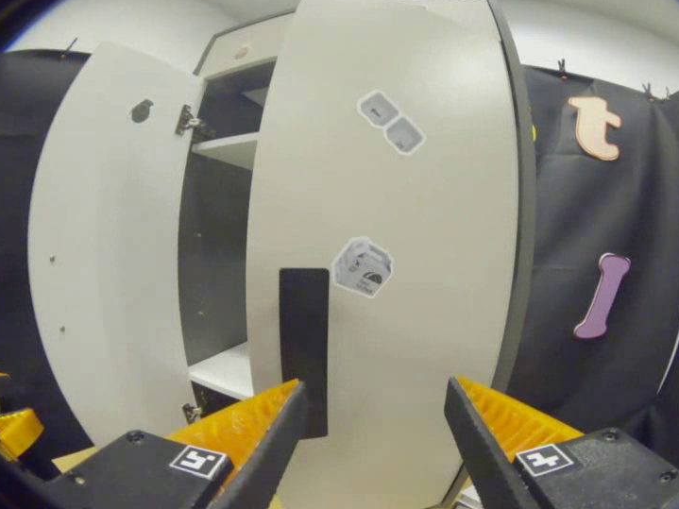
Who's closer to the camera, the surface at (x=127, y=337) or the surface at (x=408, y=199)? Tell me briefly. The surface at (x=408, y=199) is nearer the lens.
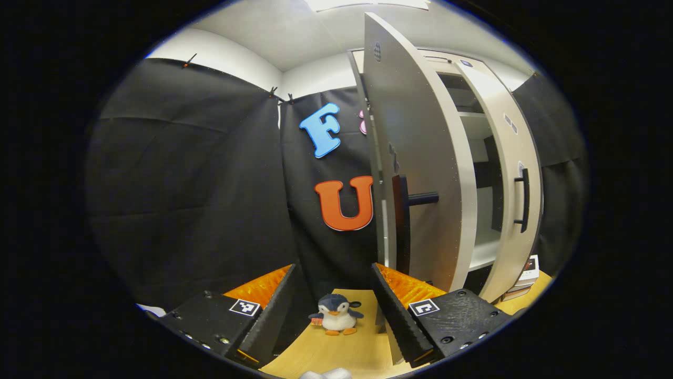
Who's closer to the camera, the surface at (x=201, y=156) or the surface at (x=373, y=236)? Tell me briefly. The surface at (x=201, y=156) is nearer the lens.
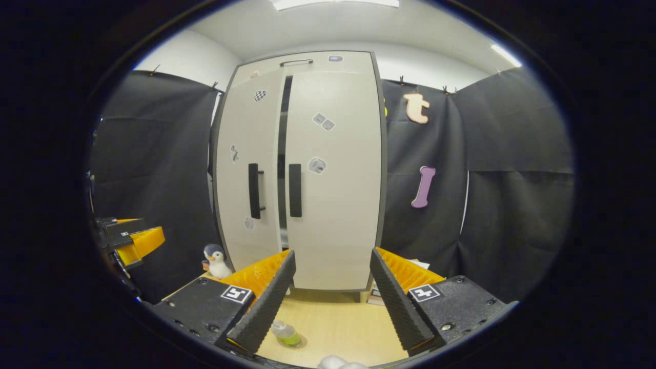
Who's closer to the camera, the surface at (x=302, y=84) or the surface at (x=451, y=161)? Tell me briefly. The surface at (x=302, y=84) is nearer the lens.
